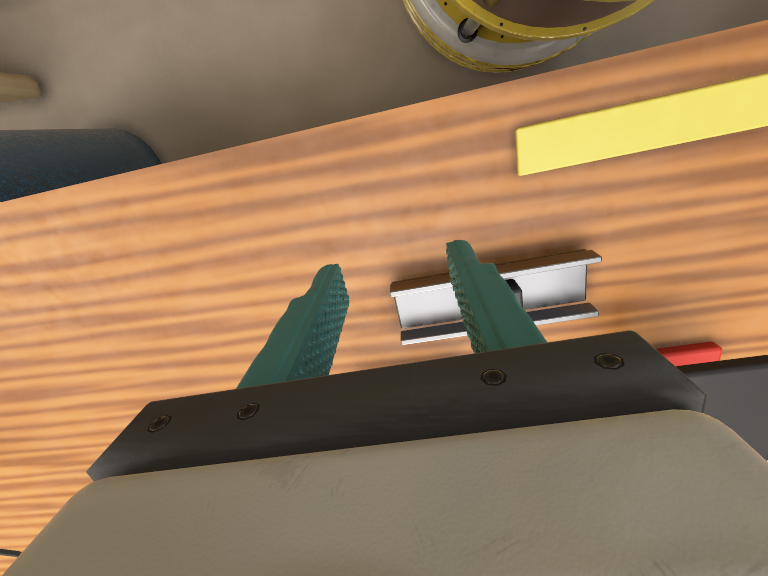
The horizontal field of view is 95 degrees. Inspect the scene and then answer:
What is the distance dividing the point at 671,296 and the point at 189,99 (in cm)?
131.6

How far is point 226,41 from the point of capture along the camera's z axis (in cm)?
102.2

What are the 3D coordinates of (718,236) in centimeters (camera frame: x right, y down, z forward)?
(39.5, -6.1, 41.2)

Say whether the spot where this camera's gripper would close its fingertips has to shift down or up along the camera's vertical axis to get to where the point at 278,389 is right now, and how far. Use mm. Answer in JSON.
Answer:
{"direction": "down", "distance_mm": 30}

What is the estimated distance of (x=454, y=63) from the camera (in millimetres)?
1017

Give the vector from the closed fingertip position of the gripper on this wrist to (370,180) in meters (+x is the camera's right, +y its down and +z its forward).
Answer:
(-0.022, -0.117, 0.219)

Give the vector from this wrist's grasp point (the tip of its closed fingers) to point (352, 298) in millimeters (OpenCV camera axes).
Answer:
(-49, 22, 286)

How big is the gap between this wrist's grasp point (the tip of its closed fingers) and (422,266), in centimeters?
26.5

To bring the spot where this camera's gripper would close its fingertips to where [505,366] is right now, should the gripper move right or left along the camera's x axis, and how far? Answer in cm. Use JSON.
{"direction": "right", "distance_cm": 1.8}

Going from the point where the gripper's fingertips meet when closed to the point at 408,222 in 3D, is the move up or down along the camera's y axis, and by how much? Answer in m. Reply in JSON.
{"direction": "up", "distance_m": 0.072}

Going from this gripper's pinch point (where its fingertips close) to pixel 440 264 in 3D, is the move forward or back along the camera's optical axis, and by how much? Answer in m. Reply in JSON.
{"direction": "forward", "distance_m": 0.259}

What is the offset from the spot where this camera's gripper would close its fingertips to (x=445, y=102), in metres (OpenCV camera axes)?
(0.058, -0.187, 0.182)

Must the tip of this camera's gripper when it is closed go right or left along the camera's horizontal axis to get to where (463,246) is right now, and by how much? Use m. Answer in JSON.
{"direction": "right", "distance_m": 0.031}

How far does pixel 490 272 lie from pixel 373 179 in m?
0.301

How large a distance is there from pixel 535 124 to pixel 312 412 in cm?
39.6

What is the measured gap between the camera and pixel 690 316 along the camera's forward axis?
45.8 cm

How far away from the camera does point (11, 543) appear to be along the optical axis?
2.539ft

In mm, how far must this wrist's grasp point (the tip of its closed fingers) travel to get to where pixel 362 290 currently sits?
282

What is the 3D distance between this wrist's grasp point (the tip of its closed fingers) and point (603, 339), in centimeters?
12.3

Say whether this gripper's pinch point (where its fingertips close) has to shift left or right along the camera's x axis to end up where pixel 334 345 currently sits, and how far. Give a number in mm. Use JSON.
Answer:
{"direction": "left", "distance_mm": 28}
